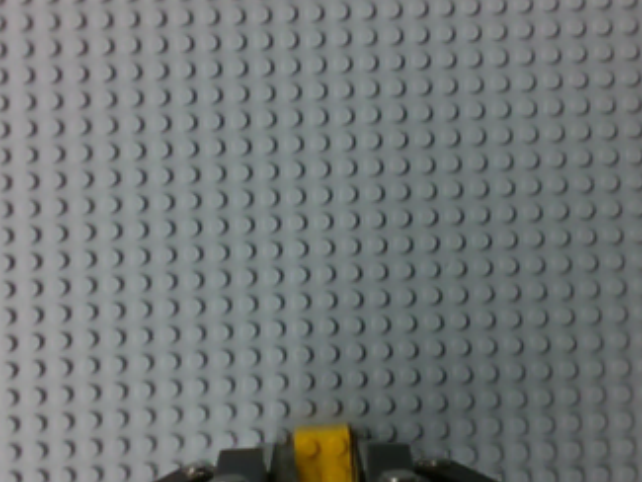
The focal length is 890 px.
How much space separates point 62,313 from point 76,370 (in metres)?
0.018

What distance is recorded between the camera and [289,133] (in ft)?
0.887

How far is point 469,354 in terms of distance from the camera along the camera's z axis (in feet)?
0.889

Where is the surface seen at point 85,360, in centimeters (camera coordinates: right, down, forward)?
(-7.0, 3.5, 26.8)

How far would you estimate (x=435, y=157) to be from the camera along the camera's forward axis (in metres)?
0.271

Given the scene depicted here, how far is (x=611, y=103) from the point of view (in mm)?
270

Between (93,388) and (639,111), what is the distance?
18.5 centimetres

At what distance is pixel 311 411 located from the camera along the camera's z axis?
26.8 centimetres

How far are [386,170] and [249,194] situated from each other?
4.2 centimetres

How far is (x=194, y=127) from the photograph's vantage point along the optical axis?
27.0 centimetres

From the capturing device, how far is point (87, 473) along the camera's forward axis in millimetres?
268

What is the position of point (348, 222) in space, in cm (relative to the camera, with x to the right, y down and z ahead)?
(0.8, -0.6, 26.9)

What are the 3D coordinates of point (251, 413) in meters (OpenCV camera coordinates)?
(-0.021, 0.052, 0.269)

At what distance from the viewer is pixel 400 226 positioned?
0.270 meters

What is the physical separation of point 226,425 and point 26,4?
0.140 m

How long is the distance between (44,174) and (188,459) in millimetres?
95

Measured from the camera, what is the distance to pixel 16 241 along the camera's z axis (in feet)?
0.881

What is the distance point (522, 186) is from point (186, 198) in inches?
4.01
